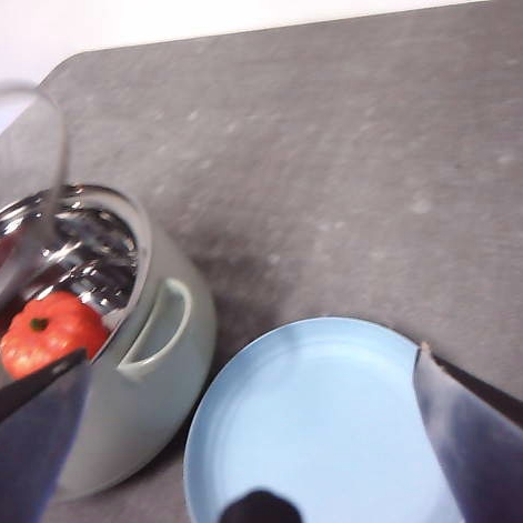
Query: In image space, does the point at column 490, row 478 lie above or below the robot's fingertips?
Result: below
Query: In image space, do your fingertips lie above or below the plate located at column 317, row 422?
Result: above
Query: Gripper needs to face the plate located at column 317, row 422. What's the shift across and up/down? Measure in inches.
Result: right 1.9; down 6.9
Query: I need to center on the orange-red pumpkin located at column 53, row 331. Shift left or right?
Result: left
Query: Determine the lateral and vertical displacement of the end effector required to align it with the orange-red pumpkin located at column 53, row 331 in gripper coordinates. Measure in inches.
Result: left 6.0; down 4.5
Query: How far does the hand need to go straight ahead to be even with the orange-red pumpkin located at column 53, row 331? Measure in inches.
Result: 8.8
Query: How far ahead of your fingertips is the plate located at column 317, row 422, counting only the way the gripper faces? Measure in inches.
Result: 7.6
